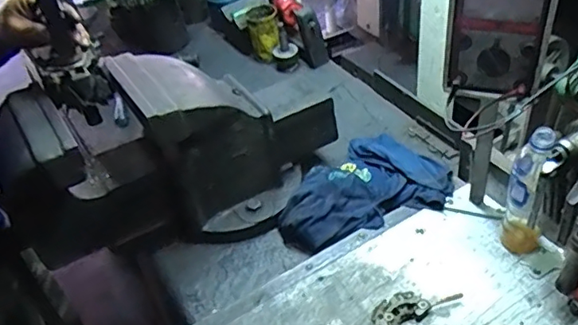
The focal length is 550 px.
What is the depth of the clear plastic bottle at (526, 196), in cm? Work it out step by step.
Endpoints: (539, 127), (517, 254)
Real size ~ 18.2 cm
Size in pixels = sqrt((539 - 517)**2 + (254 - 127)**2) = 129 px
Distance = focal length * real size / size in pixels = 550 * 18.2 / 129 = 77.6 cm
